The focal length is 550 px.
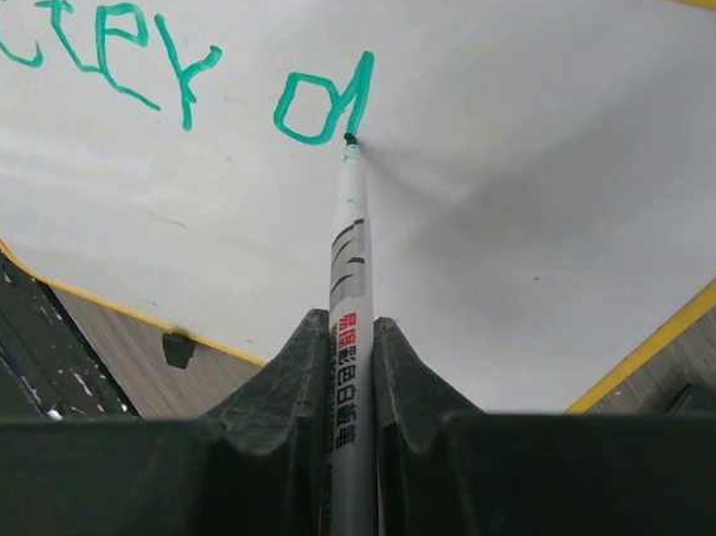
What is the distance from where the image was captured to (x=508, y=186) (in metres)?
0.156

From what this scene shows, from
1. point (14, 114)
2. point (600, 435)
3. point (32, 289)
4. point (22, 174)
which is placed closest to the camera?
point (600, 435)

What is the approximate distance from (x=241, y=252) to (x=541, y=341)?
0.127 m

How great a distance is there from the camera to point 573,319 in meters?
0.190

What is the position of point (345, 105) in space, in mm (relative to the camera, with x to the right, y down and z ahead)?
(-4, -47, 156)

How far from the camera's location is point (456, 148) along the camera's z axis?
0.501ft

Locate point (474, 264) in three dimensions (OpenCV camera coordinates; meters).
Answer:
(0.039, -0.001, 0.185)

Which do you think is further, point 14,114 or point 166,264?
point 166,264

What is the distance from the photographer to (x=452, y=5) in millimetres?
125

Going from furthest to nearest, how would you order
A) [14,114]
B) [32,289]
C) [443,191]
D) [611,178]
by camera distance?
[32,289] → [14,114] → [443,191] → [611,178]

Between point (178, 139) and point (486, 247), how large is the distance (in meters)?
0.113

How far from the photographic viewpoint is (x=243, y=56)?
0.157m

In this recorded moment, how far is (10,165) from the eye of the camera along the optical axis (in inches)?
9.49

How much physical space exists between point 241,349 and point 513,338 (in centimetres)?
17.1

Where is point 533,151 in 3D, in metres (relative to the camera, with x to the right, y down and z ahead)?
(0.047, -0.031, 0.145)

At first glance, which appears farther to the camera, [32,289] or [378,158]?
[32,289]

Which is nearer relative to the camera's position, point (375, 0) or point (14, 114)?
point (375, 0)

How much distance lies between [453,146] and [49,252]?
238 mm

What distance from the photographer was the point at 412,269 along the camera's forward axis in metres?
0.198

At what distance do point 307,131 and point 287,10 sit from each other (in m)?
0.038

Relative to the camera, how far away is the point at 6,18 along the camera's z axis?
176 millimetres

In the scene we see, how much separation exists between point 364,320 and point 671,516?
8.9 centimetres

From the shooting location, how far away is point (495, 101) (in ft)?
0.452
